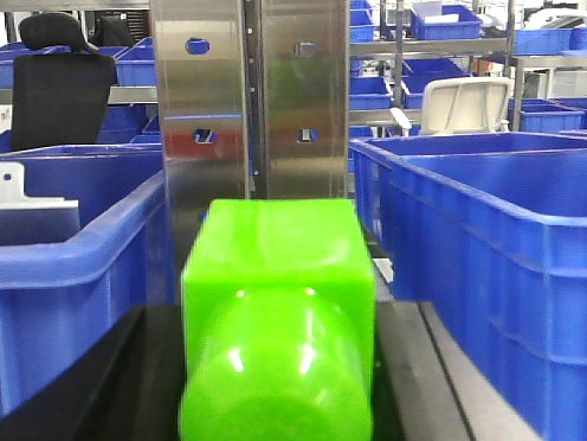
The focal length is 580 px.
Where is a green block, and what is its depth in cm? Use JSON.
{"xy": [273, 272], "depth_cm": 9.0}
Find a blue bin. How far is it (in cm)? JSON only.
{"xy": [520, 262], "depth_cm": 33.5}
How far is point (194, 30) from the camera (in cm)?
29.7
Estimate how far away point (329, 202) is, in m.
0.116
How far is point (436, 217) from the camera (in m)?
0.493
